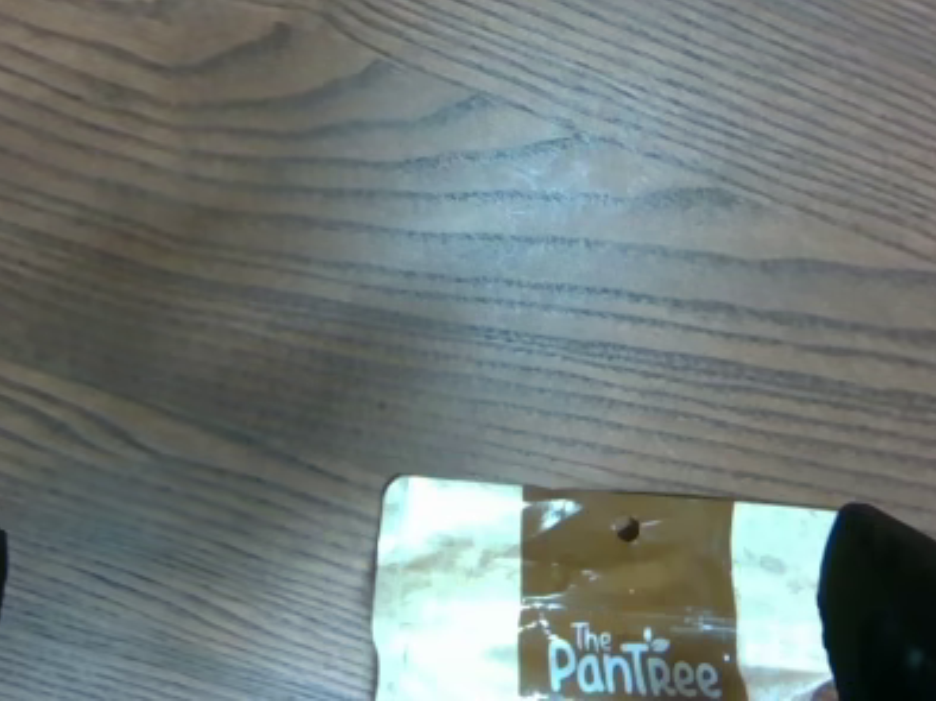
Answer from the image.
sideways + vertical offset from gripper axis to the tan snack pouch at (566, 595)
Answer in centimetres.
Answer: right by 5.4 cm and down by 13.4 cm
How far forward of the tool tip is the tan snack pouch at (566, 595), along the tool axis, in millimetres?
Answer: 111 mm
